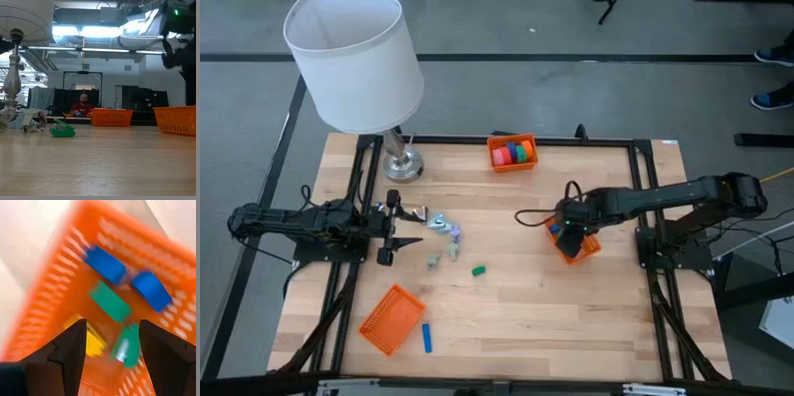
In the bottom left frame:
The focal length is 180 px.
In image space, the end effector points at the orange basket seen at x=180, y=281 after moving up.
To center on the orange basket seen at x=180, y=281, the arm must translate right.
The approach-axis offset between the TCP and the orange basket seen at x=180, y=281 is 2.0 inches.
